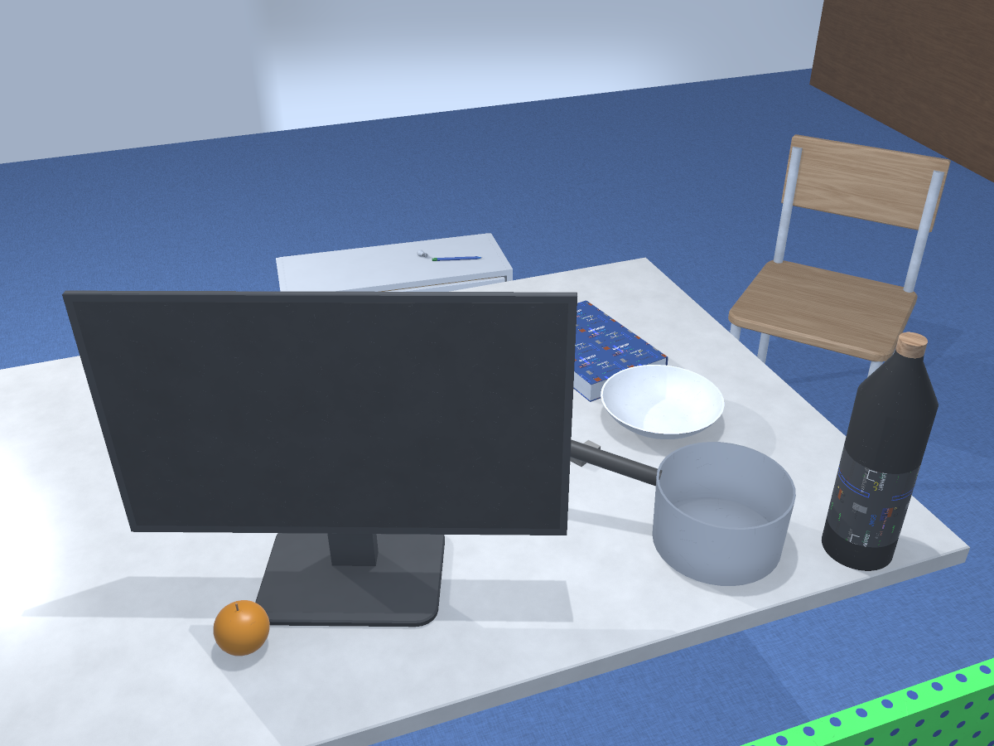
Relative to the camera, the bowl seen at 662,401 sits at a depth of 1.484 metres.
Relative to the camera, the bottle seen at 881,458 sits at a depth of 1.087 metres.
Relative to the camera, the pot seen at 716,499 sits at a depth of 1.288 metres.
